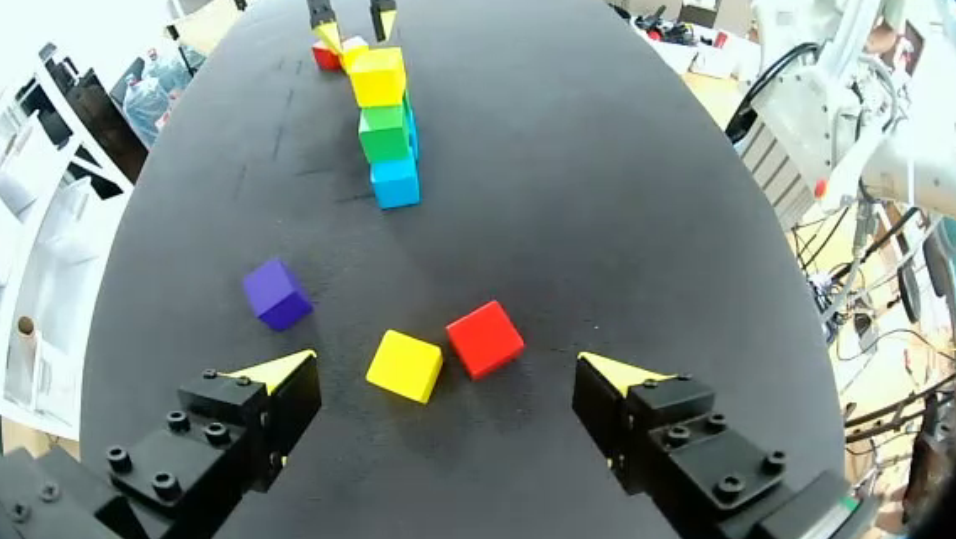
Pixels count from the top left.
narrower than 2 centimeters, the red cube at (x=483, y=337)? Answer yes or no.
no
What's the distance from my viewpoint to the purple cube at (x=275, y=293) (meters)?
0.196
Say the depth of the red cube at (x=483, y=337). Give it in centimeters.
17.8
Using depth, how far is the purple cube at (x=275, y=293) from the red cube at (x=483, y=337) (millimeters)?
126
